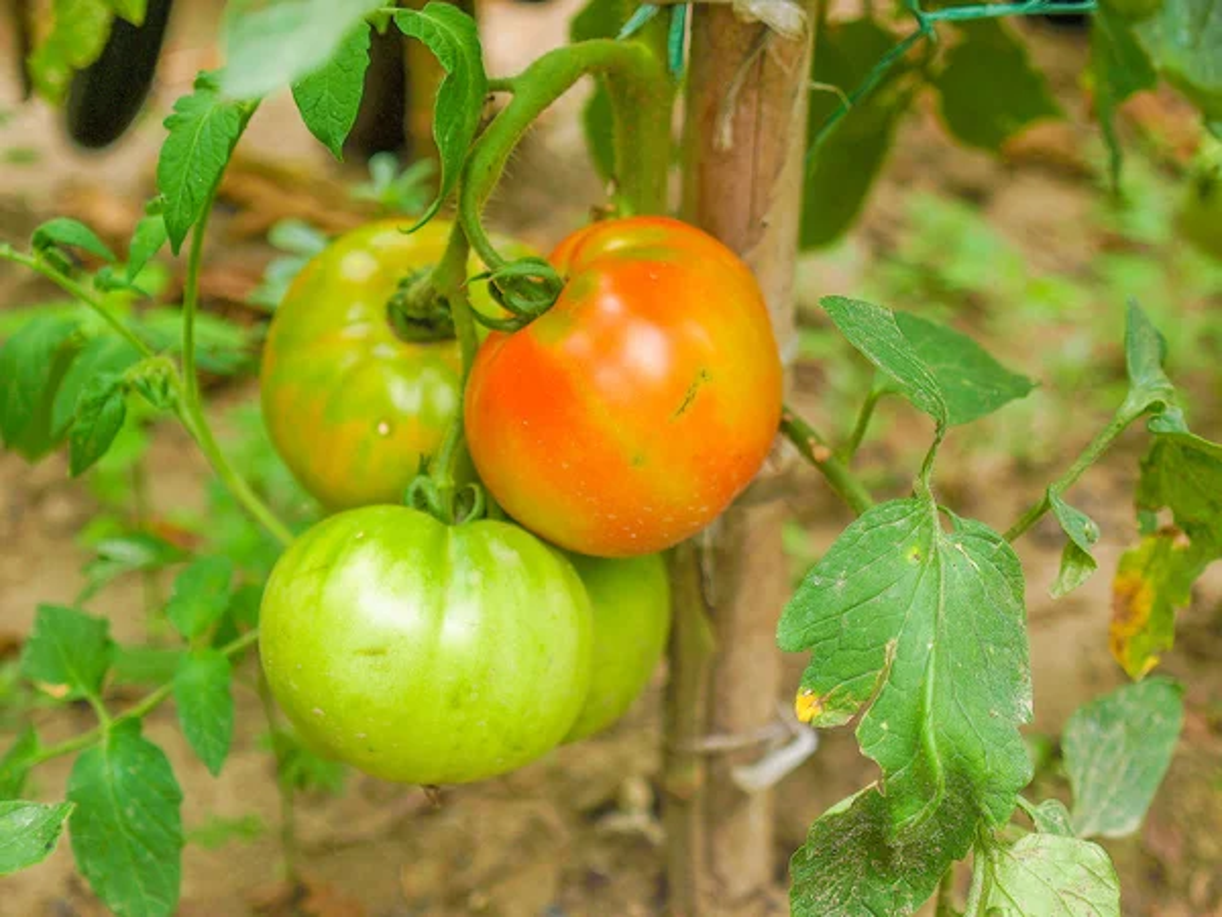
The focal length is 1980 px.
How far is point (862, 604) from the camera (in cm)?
38.7
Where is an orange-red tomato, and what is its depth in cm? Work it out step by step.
Pixel: (630, 390)
Edges: (544, 536), (719, 243)
Size in pixels = sqrt((719 - 544)**2 + (536 - 243)**2) = 341 px
Actual size ~ 7.3 cm
Depth = focal length * actual size / size in pixels = 1980 * 7.3 / 341 = 42.4 cm
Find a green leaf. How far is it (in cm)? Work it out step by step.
Pixel: (921, 657)
Edges: (872, 510), (978, 816)
Size in pixels = sqrt((978 - 872)**2 + (816 - 510)**2) = 324 px
Actual size ~ 6.3 cm
Depth = focal length * actual size / size in pixels = 1980 * 6.3 / 324 = 38.5 cm
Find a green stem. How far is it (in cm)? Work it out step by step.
Pixel: (131, 710)
Edges: (31, 765), (257, 634)
Size in pixels = sqrt((257 - 31)**2 + (765 - 634)**2) = 261 px
Actual size ~ 6.3 cm
Depth = focal length * actual size / size in pixels = 1980 * 6.3 / 261 = 47.8 cm
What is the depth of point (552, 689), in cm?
43.1
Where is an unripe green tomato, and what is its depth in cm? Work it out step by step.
Pixel: (426, 644)
Edges: (263, 620), (589, 669)
Size in pixels = sqrt((589 - 263)**2 + (669 - 620)**2) = 330 px
Actual size ~ 7.0 cm
Depth = focal length * actual size / size in pixels = 1980 * 7.0 / 330 = 42.0 cm
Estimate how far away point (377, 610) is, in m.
0.414
